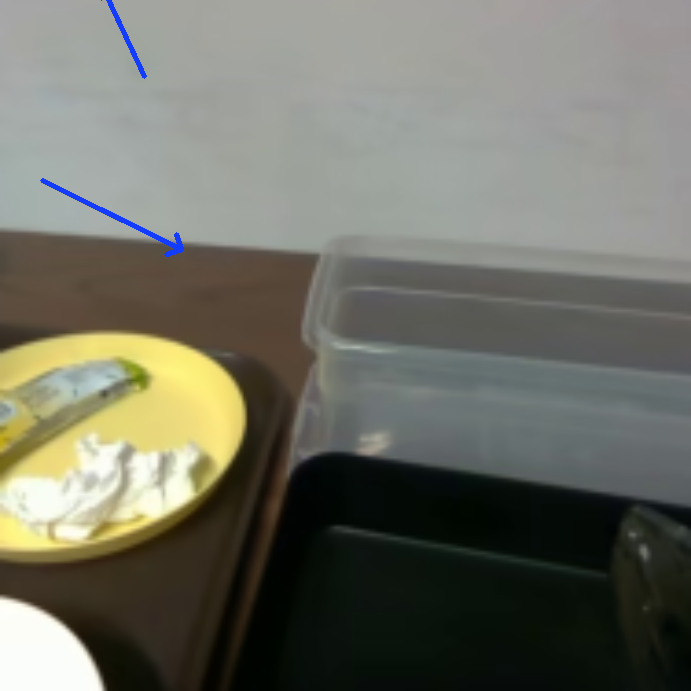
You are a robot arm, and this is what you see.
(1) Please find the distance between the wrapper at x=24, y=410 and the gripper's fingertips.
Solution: 29.2 cm
